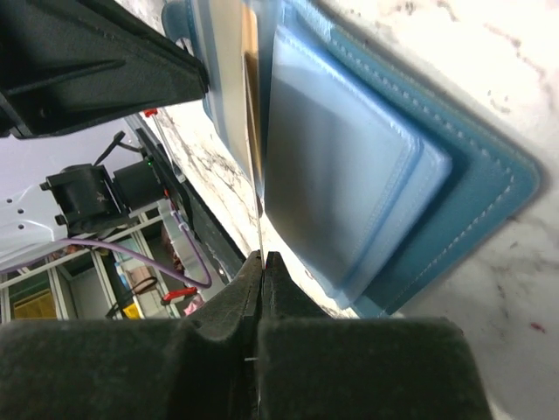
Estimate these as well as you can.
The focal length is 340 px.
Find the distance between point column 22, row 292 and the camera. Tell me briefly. 2494 mm.
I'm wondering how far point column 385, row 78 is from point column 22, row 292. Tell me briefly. Around 3161 mm.
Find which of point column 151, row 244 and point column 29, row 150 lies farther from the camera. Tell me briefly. It's point column 151, row 244.
